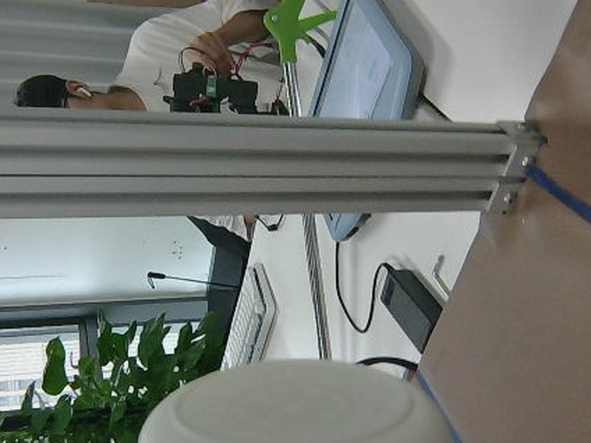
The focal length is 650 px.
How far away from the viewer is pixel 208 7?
1.510 m

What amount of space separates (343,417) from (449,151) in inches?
14.62

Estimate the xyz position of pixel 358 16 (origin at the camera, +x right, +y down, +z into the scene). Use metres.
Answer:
(0.079, -0.261, 0.844)

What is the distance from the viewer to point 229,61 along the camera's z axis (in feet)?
4.455

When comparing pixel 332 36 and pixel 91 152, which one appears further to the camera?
pixel 332 36

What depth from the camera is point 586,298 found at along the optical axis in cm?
45.6

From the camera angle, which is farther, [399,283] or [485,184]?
[399,283]

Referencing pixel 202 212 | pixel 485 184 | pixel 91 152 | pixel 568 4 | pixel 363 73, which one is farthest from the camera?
pixel 363 73

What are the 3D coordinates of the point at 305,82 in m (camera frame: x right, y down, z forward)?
(0.016, -0.222, 1.054)

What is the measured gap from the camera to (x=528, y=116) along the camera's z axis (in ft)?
1.628

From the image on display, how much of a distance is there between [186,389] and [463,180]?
389 mm

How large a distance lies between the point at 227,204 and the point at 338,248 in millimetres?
568

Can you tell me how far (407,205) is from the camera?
0.482 metres

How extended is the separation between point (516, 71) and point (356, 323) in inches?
17.17

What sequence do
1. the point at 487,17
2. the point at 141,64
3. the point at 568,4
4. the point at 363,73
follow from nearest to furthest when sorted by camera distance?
the point at 568,4 → the point at 487,17 → the point at 363,73 → the point at 141,64

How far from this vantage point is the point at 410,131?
1.498ft

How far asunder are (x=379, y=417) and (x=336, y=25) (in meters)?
0.844

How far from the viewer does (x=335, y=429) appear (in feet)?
0.353

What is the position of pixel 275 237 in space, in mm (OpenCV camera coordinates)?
(-39, 31, 1244)

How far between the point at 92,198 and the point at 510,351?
1.128ft

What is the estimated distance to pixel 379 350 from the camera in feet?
2.855

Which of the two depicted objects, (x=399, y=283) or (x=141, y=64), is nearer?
(x=399, y=283)

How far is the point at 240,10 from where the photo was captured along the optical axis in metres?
1.445
